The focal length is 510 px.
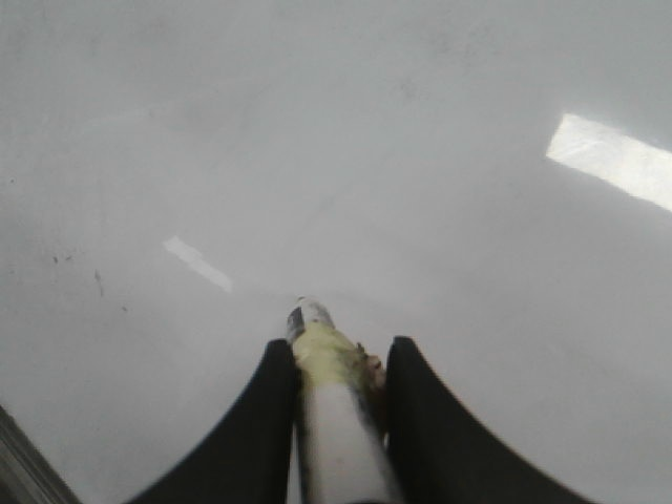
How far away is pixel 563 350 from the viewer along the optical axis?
175mm

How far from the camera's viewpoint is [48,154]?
9.88 inches

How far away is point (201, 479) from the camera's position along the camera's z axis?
6.5cm

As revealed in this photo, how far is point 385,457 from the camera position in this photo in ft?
0.243

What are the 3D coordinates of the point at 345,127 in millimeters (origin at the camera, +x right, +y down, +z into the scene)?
(2, -47, 213)

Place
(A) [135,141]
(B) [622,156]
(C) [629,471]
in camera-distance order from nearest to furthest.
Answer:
(C) [629,471] < (B) [622,156] < (A) [135,141]

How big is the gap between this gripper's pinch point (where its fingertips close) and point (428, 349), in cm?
7.6

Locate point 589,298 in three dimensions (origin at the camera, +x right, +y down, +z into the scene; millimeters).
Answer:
(85, 20, 176)

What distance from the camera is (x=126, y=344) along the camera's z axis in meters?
0.214

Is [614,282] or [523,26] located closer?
[614,282]

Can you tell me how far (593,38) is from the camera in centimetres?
19.6

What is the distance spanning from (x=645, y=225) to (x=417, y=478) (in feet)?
0.488

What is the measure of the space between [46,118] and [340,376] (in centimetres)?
23.4

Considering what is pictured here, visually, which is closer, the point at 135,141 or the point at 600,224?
the point at 600,224

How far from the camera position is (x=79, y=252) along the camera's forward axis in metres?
0.230

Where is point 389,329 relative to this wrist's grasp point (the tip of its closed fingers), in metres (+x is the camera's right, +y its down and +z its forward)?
(0.017, 0.001, 0.073)

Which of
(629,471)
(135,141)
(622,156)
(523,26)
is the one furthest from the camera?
(135,141)

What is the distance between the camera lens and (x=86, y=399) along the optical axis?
0.705 feet

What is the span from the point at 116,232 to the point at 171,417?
3.29 inches

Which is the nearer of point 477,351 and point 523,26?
point 477,351

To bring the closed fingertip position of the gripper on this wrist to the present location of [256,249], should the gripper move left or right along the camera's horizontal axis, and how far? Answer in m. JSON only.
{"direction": "left", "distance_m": 0.035}

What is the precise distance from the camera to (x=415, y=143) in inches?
8.04

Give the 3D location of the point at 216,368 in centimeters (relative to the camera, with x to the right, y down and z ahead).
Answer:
(-4.8, 5.0, 20.1)

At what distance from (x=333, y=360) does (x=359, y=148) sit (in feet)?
0.410

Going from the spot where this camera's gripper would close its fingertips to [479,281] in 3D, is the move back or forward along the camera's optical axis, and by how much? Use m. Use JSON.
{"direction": "forward", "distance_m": 0.069}

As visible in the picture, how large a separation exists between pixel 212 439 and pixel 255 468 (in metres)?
0.012

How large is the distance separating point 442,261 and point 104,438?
0.152 metres
